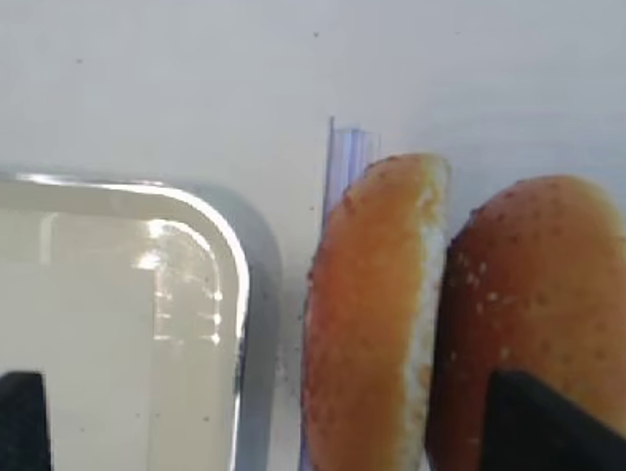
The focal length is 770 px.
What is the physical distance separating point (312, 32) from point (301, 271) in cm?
7.5

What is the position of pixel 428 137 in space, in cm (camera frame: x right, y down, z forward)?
(3.6, -3.0, 24.5)

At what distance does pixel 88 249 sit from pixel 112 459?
6.8cm

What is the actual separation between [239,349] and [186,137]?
7.0 centimetres

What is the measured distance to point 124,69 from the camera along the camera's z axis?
25.0 centimetres

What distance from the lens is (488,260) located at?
6.66 inches

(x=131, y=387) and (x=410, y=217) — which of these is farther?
(x=131, y=387)

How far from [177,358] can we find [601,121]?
0.15 metres

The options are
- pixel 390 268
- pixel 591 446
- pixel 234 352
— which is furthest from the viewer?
pixel 234 352

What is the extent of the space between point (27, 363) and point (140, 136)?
0.08 metres

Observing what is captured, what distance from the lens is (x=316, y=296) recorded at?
16.7cm

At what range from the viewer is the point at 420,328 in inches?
5.79

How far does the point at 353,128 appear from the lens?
9.69 inches

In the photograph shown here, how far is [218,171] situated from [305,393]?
3.96 inches

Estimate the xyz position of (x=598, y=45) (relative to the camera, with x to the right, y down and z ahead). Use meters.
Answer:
(0.085, -0.057, 0.242)

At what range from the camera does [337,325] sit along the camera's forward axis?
15.6 centimetres

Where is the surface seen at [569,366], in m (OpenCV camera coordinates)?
(0.048, 0.025, 0.148)

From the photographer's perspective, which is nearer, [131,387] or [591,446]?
[591,446]

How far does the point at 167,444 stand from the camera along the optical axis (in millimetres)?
245

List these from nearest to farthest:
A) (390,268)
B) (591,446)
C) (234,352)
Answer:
(591,446)
(390,268)
(234,352)

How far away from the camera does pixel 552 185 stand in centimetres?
17.4

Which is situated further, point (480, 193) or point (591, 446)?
point (480, 193)

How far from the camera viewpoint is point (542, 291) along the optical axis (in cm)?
15.5
